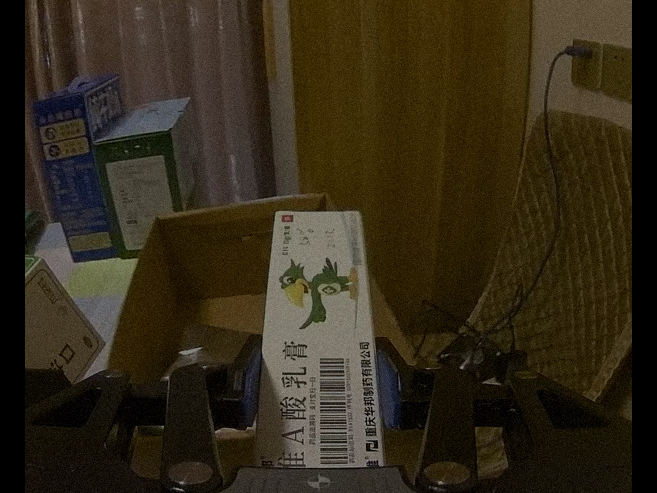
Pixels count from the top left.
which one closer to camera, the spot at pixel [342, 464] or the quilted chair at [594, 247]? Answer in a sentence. Depth-wise, of the spot at pixel [342, 464] and the quilted chair at [594, 247], the nearer is the spot at pixel [342, 464].
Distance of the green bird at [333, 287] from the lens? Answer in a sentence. Relative to the camera, the green bird at [333, 287] sits at a depth of 15.0 centimetres.
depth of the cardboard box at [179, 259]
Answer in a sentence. The cardboard box at [179, 259] appears at a camera distance of 53.1 centimetres.
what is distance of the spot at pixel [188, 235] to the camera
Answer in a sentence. Along the camera's viewing axis, the spot at pixel [188, 235] is 51.7 centimetres out.
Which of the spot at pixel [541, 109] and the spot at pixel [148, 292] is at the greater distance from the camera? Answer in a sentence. Ranking the spot at pixel [541, 109] and the spot at pixel [148, 292] by depth, the farther comes out as the spot at pixel [541, 109].
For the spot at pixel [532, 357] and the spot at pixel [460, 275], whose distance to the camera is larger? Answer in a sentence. Of the spot at pixel [532, 357] and the spot at pixel [460, 275], the one with the larger depth is the spot at pixel [460, 275].
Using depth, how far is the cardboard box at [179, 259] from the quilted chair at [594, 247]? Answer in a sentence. Going straight from the cardboard box at [179, 259] to the quilted chair at [594, 247] covers 62.8 centimetres.
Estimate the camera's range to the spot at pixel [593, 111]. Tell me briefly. The depth of the spot at pixel [593, 111] is 66.3 centimetres.
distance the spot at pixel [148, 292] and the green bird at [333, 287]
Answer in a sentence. The vector from the spot at pixel [148, 292] to the green bird at [333, 287] has a length of 33.1 centimetres.
